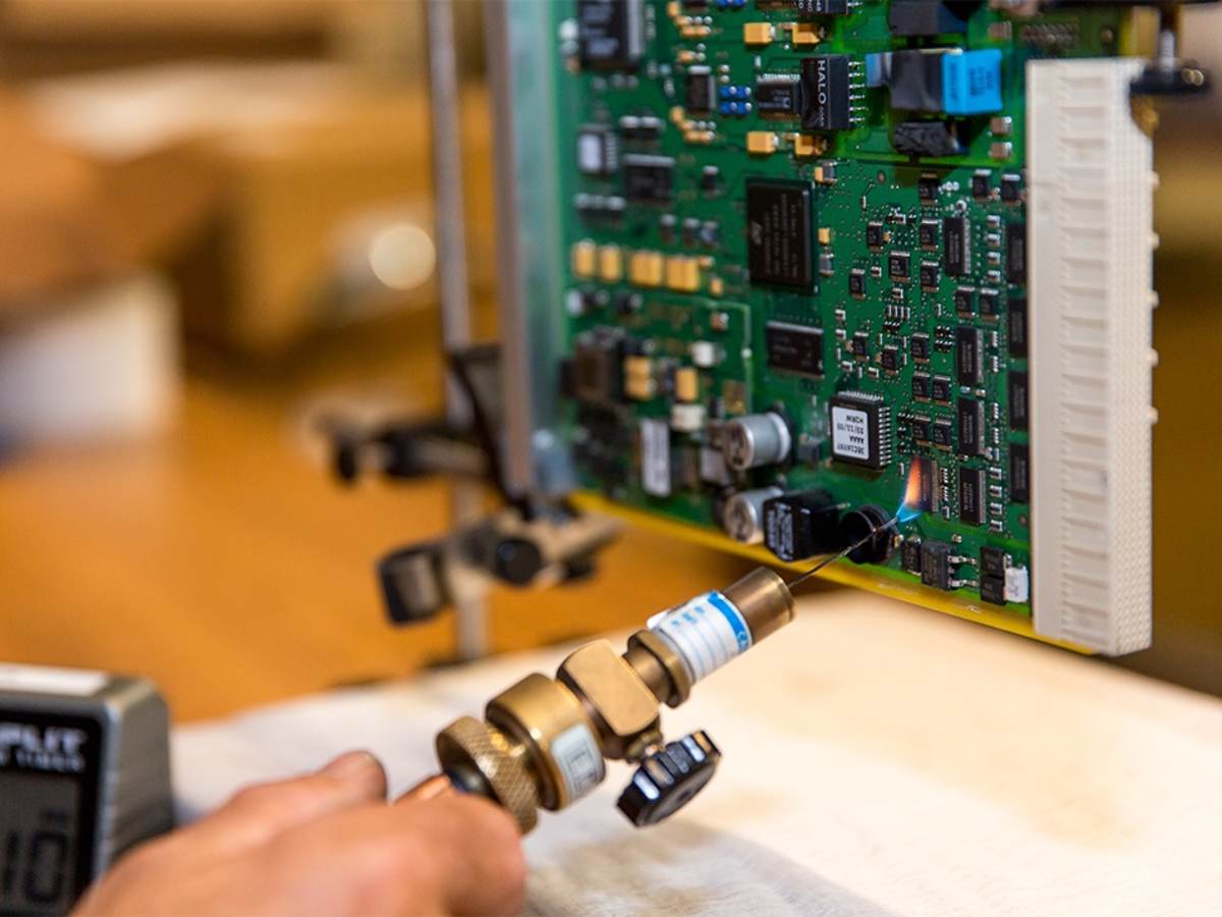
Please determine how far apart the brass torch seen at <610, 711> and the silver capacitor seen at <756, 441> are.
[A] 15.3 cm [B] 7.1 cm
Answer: B
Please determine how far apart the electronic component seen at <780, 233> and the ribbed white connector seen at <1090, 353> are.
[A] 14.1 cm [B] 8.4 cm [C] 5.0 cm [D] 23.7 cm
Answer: B
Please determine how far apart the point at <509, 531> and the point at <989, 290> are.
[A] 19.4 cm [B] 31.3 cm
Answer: A
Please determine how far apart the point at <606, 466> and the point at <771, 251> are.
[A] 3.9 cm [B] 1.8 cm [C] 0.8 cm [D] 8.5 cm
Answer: D
